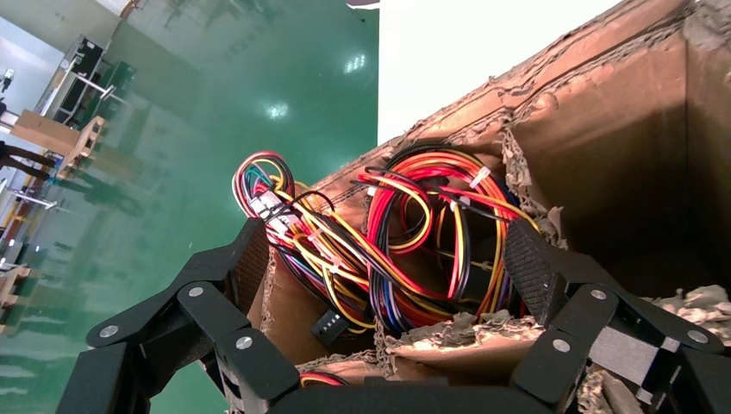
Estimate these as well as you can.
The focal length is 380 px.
* **foreground pick, pixel (392, 308) vs the white tabletop @ (483, 53):** Pixel (392, 308)
* **the white tabletop @ (483, 53)–pixel (706, 67) distance:** 18.4 inches
* **pixel (706, 67) depth value:** 5.6 inches
* **line length pixel (579, 188) to pixel (92, 376):** 9.8 inches
* **pixel (92, 376) camera range:** 3.1 inches
* **more remote of pixel (579, 188) and pixel (396, 168):** Pixel (579, 188)
